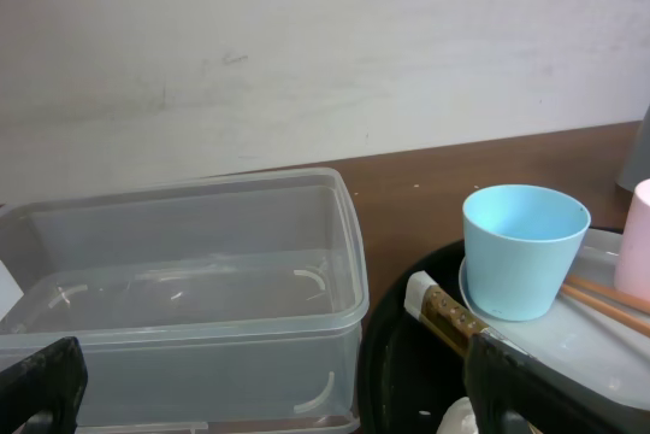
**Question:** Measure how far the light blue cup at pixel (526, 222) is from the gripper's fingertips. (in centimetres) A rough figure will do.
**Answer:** 29 cm.

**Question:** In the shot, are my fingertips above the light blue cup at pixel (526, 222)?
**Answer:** No.

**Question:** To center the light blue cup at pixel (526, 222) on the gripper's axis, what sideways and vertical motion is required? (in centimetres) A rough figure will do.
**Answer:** It's 19 cm to the right and 6 cm down in the gripper's frame.

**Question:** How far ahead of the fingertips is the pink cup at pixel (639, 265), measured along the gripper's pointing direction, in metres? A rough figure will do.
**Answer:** Still 0.16 m.

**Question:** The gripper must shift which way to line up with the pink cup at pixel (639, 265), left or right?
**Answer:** Right, no doubt.

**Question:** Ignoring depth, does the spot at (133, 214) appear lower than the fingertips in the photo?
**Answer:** No.

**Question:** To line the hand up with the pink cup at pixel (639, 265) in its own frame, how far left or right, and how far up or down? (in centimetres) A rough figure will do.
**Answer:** The in-plane displacement from the gripper axis to the pink cup at pixel (639, 265) amounts to 26 cm to the right and 8 cm down.

